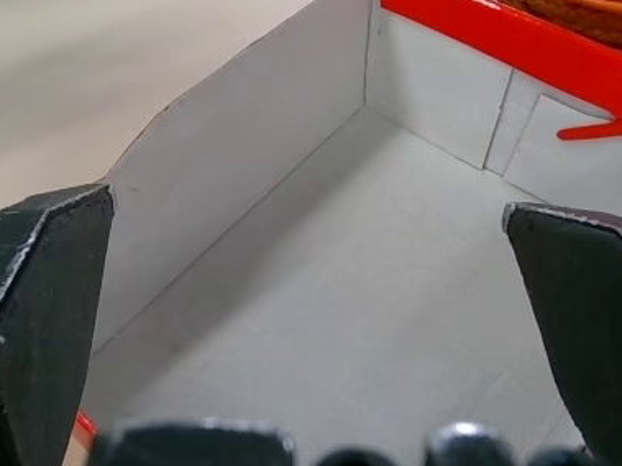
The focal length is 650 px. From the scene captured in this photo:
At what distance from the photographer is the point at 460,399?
216 millimetres

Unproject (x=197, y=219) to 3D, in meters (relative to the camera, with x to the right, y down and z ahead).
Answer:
(-0.041, -0.005, 0.236)

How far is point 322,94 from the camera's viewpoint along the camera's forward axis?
264mm

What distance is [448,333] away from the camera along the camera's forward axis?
230mm

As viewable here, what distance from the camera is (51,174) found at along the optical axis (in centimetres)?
26.5

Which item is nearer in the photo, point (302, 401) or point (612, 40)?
point (302, 401)

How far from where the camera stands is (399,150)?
28.2 cm

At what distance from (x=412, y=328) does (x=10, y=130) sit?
19.6 cm

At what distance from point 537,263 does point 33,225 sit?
0.229ft

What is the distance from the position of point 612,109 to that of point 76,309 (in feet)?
0.650

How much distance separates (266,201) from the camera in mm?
264

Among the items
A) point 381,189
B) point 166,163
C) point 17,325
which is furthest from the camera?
point 381,189

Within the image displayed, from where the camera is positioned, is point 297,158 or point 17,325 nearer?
point 17,325

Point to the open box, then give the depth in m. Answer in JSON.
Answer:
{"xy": [404, 263], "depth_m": 0.248}

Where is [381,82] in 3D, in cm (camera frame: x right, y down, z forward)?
(3.0, -6.5, 28.1)

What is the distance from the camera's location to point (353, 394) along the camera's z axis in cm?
21.6

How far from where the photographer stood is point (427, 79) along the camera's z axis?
265 millimetres
